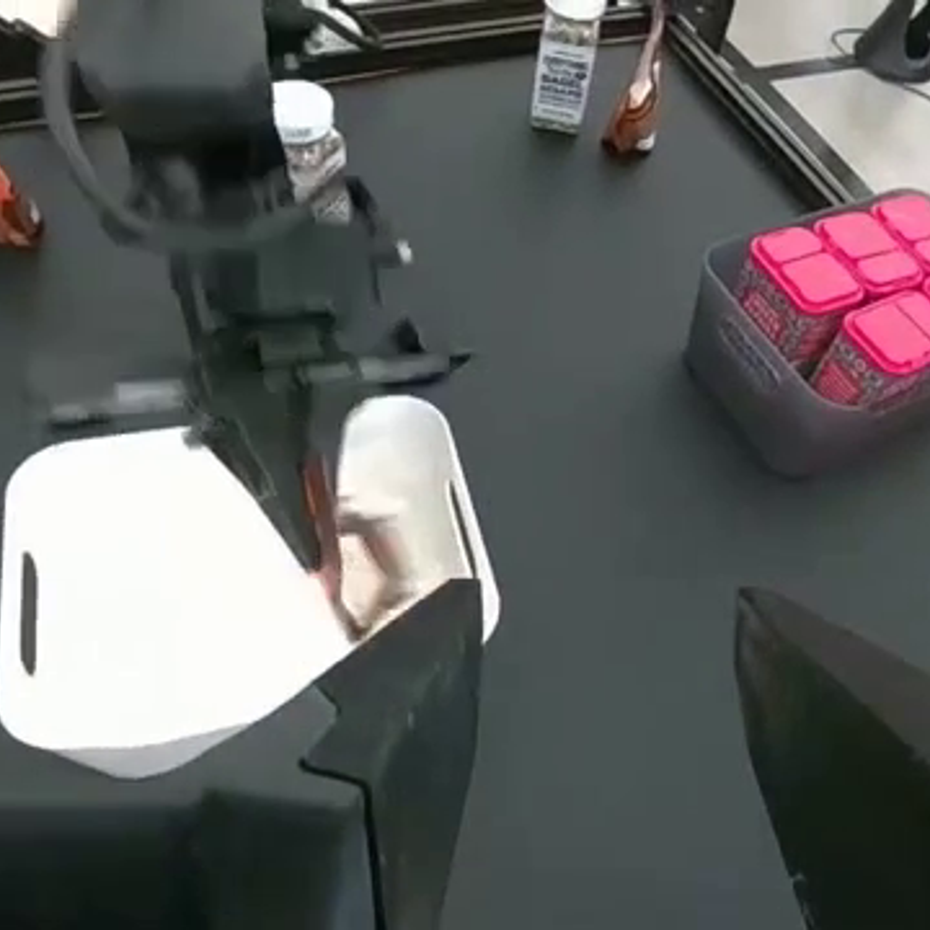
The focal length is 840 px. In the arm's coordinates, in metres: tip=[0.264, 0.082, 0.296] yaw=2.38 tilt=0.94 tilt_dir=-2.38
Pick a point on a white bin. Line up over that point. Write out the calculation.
White bin: pixel (130, 608)
Where the gripper would land: (517, 896)
Error right in the image ≈ -0.192 m
Error up in the image ≈ 0.121 m
Image right, in the arm's axes = (cos(yaw), sin(yaw)) = (cos(2.38), sin(2.38)) = (-0.724, 0.690)
Image up, in the arm's axes = (-sin(yaw), cos(yaw)) = (-0.690, -0.724)
Move = error right × image right + error up × image up = -0.192 × (-0.724, 0.690) + 0.121 × (-0.690, -0.724) = (0.056, -0.220) m
Goal = tip + move = (0.264, 0.082) + (0.056, -0.220) = (0.320, -0.138) m
Length of the move = √(0.056² + (-0.220)²) = 0.227 m
Lined up before moving (within 0.02 m)? 0.227 ≥ 0.02, so no
